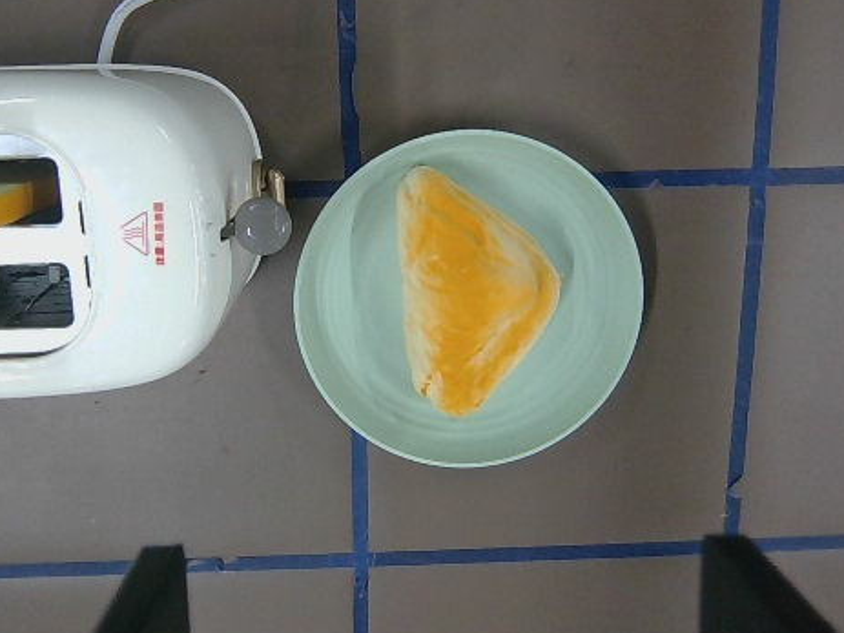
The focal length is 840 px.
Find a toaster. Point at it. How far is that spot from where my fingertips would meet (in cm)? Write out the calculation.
Where the fingertips would meet: pixel (439, 563), depth ≈ 16.0 cm
Toaster: pixel (99, 292), depth ≈ 33.4 cm
Forward = object depth - fingertip depth = 33.4 - 16.0 = 17.4 cm
Right of the fingertips ≈ -12.3 cm
Down from the fingertips ≈ -4.2 cm
Straight-line distance = √(forward² + right² + down²) = √(17.4² + (-12.3)² + (-4.2)²) = 21.7 cm
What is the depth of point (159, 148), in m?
0.33
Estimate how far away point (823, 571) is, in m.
0.55
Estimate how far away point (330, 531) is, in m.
0.54
